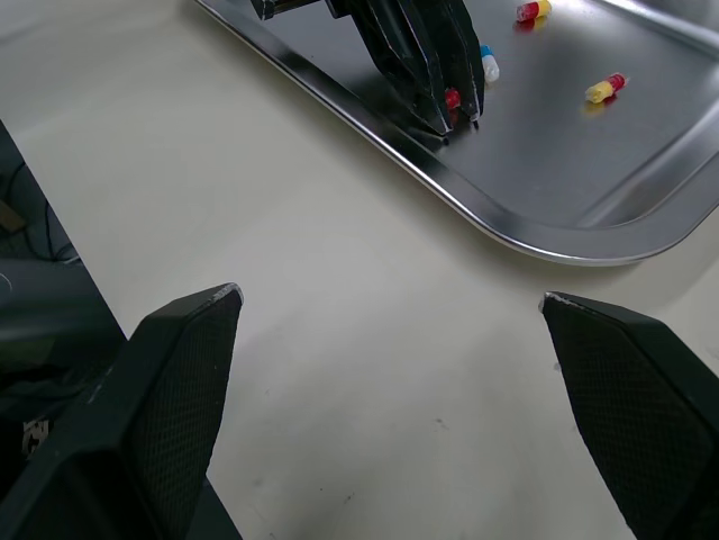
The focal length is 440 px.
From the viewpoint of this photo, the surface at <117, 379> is 2.4 inches away.
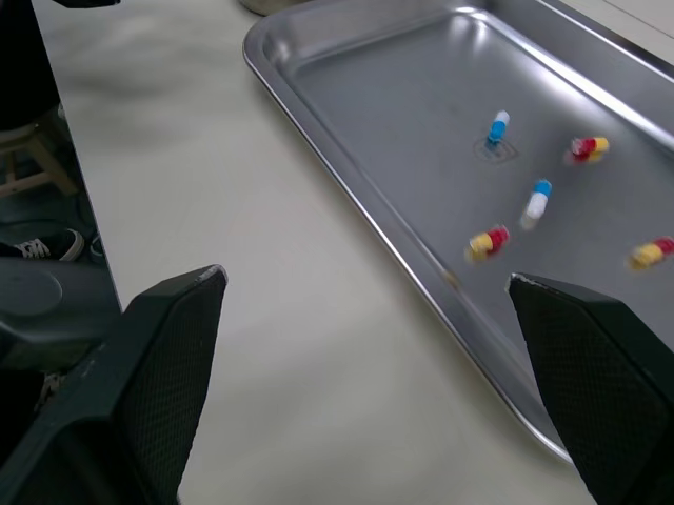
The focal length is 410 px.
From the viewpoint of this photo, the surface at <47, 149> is 42.7 inches away.
